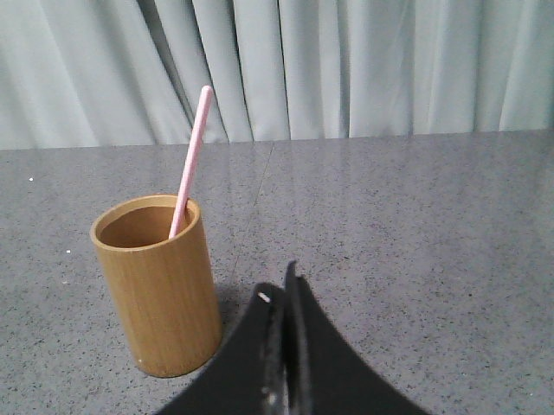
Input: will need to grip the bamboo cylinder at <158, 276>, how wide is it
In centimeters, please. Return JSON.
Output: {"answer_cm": 7.7}
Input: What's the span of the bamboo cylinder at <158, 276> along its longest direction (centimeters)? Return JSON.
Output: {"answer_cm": 14.9}
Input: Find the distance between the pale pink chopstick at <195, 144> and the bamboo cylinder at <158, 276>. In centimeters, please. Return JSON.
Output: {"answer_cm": 10.7}
